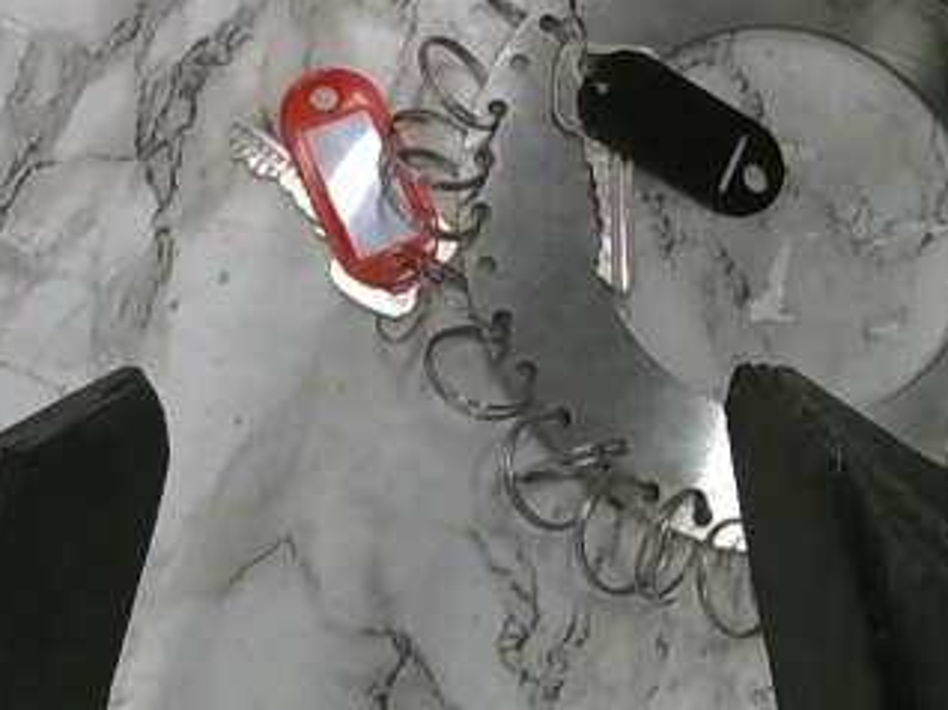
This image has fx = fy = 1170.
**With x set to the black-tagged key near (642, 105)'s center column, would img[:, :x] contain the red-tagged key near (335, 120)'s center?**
yes

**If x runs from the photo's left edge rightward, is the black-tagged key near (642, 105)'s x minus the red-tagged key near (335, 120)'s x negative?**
no

